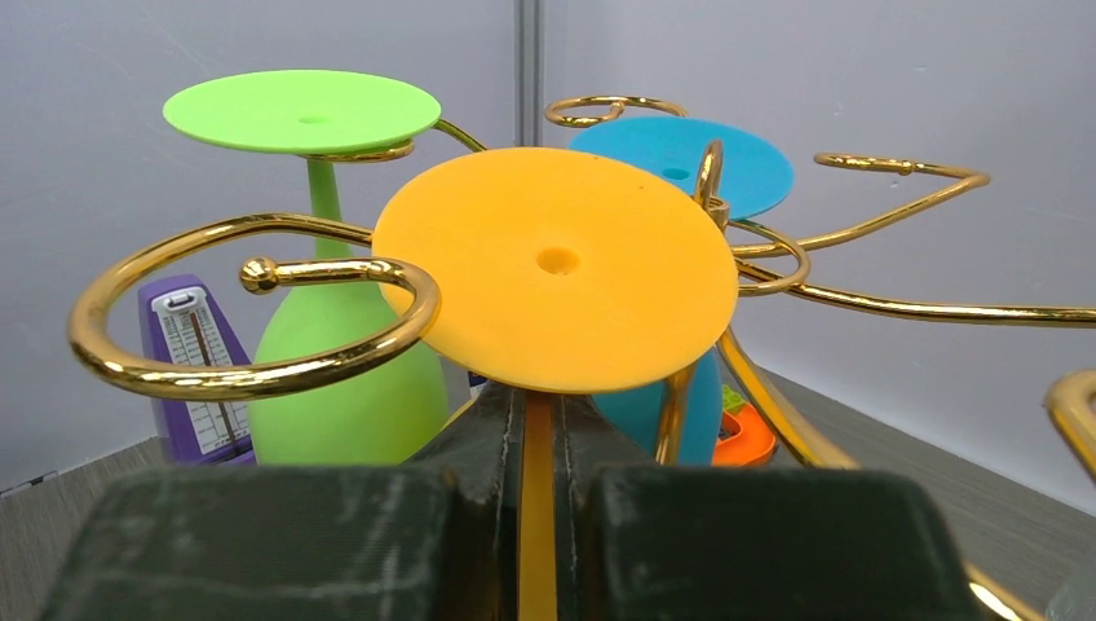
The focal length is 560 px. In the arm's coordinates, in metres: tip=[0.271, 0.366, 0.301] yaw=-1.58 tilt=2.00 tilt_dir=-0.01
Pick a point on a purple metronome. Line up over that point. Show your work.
Purple metronome: pixel (188, 337)
Where the gripper would land: (539, 375)
Gap right in the image: about -0.254 m
Gap up in the image: about 0.220 m
Image right, in the arm's axes = (cos(yaw), sin(yaw)) = (cos(-1.58), sin(-1.58)) = (-0.009, -1.000)
Image up, in the arm's axes = (-sin(yaw), cos(yaw)) = (1.000, -0.009)
Move = gap right * image right + gap up * image up = -0.254 * (-0.009, -1.000) + 0.220 * (1.000, -0.009) = (0.222, 0.252) m
Target = tip + move = (0.271, 0.366) + (0.222, 0.252) = (0.493, 0.618) m
Distance to move = sqrt(0.222^2 + 0.252^2) = 0.336 m
Lined up before the move (within 0.02 m)? 0.336 >= 0.02, so no
